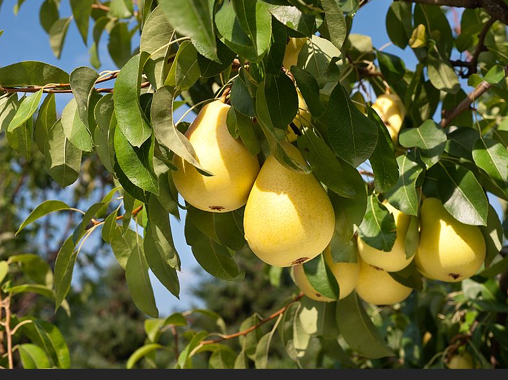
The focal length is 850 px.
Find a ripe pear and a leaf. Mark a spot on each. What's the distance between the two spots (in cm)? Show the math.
Ripe pear: pixel (287, 213), depth ≈ 70.1 cm
Leaf: pixel (131, 101), depth ≈ 66.6 cm
Gap across the image ≈ 15.2 cm
Depth gap = 70.1 − 66.6 = 3.5 cm
Distance = √(gap across the image² + depth gap²) = √(15.2² + 3.5²) = 15.6 cm
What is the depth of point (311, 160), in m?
0.72
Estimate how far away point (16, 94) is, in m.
0.80
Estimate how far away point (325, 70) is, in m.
0.73
